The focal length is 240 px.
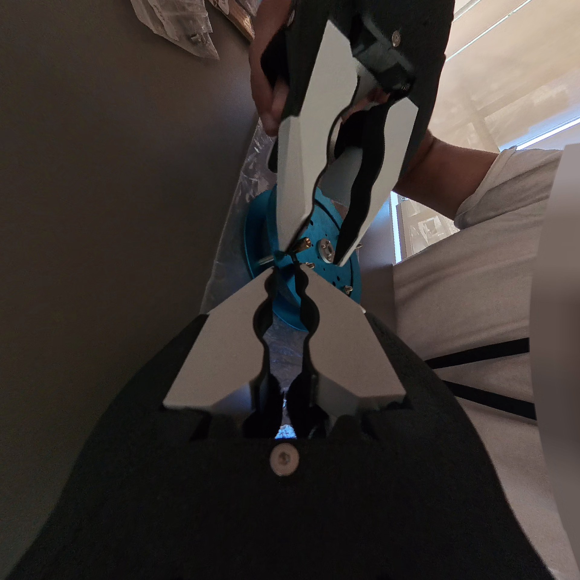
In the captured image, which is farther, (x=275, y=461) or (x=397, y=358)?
(x=397, y=358)

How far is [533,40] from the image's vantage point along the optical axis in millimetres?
2408

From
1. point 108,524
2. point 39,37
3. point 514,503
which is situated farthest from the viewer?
point 514,503

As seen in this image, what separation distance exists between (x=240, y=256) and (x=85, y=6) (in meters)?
0.142

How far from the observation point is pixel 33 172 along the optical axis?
3.54 inches

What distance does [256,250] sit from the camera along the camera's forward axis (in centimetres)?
16.3

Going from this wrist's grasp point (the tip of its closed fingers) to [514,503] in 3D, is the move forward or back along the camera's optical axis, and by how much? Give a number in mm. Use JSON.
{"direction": "forward", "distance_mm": 61}

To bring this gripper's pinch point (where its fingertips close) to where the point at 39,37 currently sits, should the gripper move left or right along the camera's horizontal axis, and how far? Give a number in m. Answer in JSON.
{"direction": "left", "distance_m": 0.105}

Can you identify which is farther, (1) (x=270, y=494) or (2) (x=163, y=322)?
(2) (x=163, y=322)

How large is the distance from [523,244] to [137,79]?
39.7 cm

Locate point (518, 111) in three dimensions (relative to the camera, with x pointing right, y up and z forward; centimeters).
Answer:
(205.1, 159.9, 218.1)

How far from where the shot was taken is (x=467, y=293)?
0.980 feet

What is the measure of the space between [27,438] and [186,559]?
2.85 inches

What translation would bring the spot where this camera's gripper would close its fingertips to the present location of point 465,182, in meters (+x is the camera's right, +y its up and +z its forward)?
(0.247, 0.137, 0.189)

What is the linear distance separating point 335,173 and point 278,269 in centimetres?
9.0

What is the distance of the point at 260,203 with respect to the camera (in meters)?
0.178

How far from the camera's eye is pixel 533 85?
7.156 feet

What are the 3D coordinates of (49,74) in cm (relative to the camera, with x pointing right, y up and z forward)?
(-10.0, 9.0, 10.1)

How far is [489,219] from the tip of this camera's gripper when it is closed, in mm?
340

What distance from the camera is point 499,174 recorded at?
31.7cm

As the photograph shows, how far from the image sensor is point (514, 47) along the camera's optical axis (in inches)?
99.35

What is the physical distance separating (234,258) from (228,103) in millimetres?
128

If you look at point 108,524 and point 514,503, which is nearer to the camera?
point 108,524

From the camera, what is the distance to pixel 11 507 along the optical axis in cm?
6.8

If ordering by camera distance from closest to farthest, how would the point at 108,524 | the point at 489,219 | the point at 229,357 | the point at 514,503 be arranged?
1. the point at 108,524
2. the point at 229,357
3. the point at 514,503
4. the point at 489,219

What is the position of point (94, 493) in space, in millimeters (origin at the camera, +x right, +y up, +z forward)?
(-39, -40, 48)

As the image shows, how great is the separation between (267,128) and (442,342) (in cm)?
29.5
